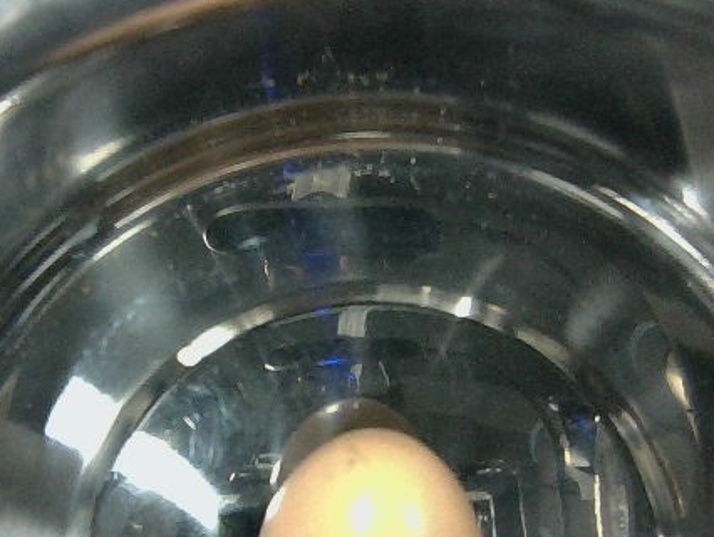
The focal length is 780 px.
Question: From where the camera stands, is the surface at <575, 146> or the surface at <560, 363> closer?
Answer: the surface at <575, 146>

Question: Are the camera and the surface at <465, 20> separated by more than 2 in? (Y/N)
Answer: Y

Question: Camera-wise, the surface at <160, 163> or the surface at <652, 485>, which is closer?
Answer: the surface at <160, 163>

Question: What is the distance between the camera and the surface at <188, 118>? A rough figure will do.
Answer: 5 in

